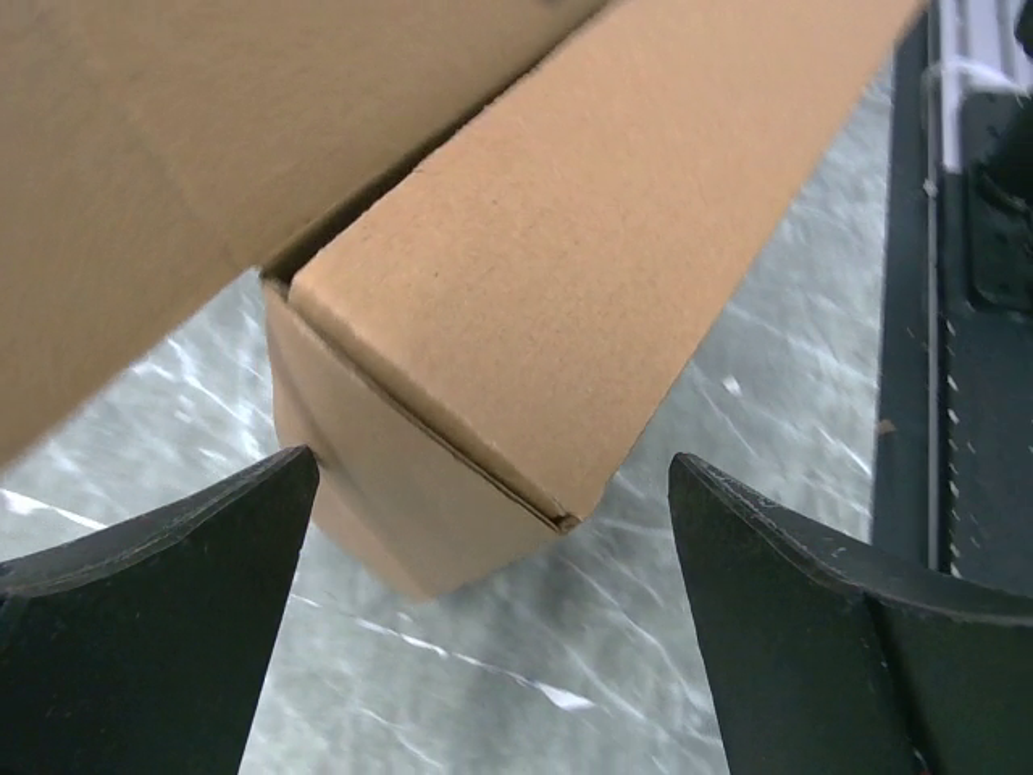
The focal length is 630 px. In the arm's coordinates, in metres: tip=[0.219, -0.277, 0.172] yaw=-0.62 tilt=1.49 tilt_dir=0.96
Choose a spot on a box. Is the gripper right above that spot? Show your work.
Box: pixel (478, 347)
Spot straight below the gripper: (489, 466)
Gap right in the image ≈ 0.006 m
Gap up in the image ≈ -0.007 m, after correcting for the viewing angle (in raw pixels, the point is above the landing spot)
Image right, in the arm's axes = (cos(yaw), sin(yaw)) = (cos(-0.62), sin(-0.62)) = (0.814, -0.581)
Image up, in the arm's axes = (-sin(yaw), cos(yaw)) = (0.581, 0.814)
Move = gap right × image right + gap up × image up = 0.006 × (0.814, -0.581) + (-0.007) × (0.581, 0.814) = (0.001, -0.009) m
Goal = tip + move = (0.219, -0.277) + (0.001, -0.009) = (0.220, -0.286) m
Length of the move = √(0.001² + (-0.009)²) = 0.009 m
Lined up (within 0.02 m)? 0.009 < 0.02, so yes
